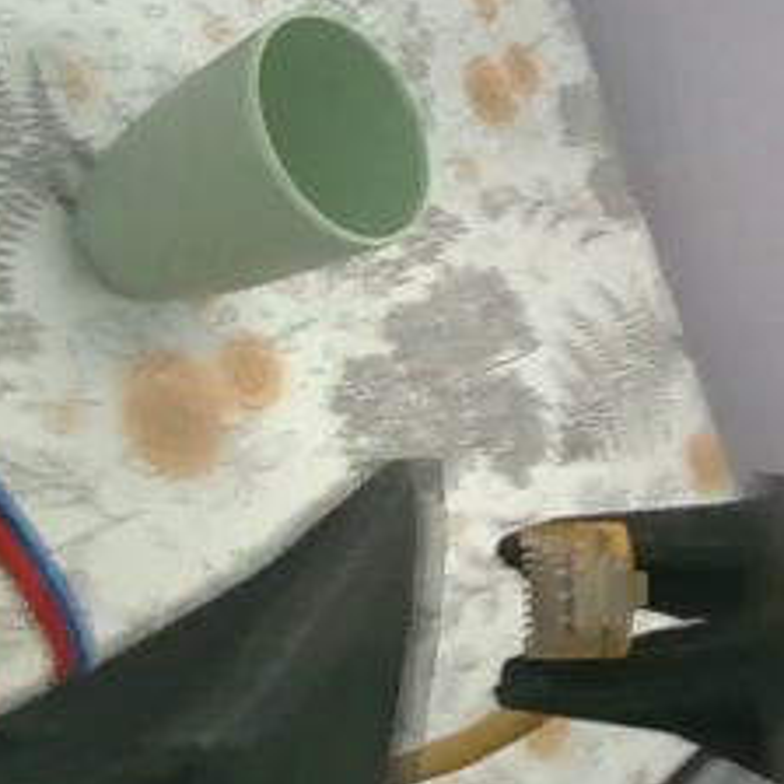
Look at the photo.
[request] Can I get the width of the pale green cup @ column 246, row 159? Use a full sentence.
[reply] The real width of the pale green cup @ column 246, row 159 is roughly 6.8 cm.
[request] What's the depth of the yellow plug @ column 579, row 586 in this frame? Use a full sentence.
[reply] From the lens, the yellow plug @ column 579, row 586 is about 15.5 cm away.
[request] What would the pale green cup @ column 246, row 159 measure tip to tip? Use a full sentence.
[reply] The true length of the pale green cup @ column 246, row 159, not its pixel size, is 11.9 cm.
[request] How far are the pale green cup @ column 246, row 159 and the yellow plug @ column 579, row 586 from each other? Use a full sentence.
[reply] The 3D distance between the pale green cup @ column 246, row 159 and the yellow plug @ column 579, row 586 comes to 27.4 cm.
